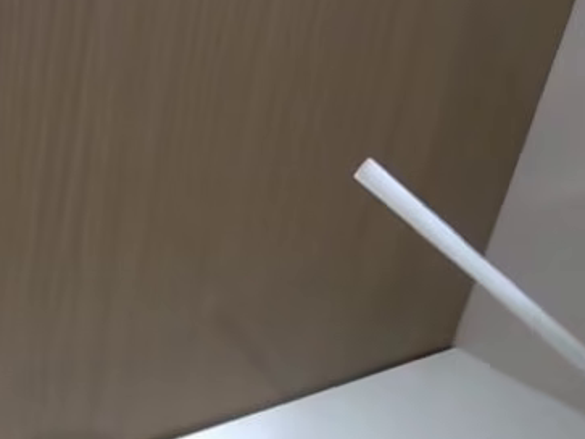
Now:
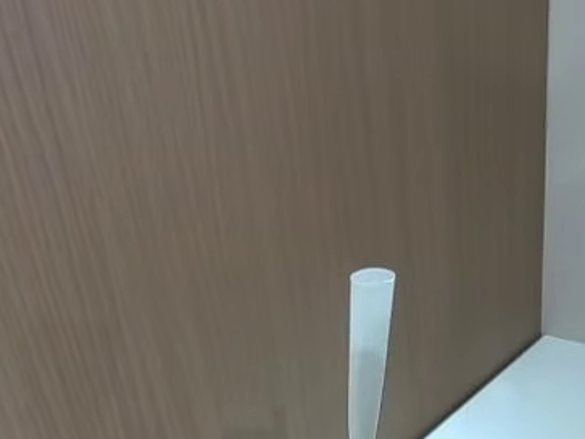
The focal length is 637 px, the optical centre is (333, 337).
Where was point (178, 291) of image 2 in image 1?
[180, 78]
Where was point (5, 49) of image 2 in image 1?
out of view
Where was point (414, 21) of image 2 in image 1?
out of view
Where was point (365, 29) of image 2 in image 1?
out of view
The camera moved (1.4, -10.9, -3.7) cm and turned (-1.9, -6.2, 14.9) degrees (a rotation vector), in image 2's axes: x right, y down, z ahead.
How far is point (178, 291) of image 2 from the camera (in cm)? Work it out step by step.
Match in image 1: (180, 78)
Lens distortion: small
Corrected for the turn = (180, 78) rotated by (1.9, 6.2, -14.9) degrees = (186, 99)
Shift in y = 99 - 291 = -192 px
Pixels from centre = 99 - 337 = -238 px
Depth = (focal length * move down - pixels from centre * move ahead) / shift = (637 * (-10.9) - (-238) * (-3.7)) / (-192) = (-6943.3 - 880.6) / (-192) = -7823.9 / (-192) = 40.7 cm
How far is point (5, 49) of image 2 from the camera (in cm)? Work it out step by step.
Match in image 1: out of view, so can't triangulate
Depth: about 30.0 cm
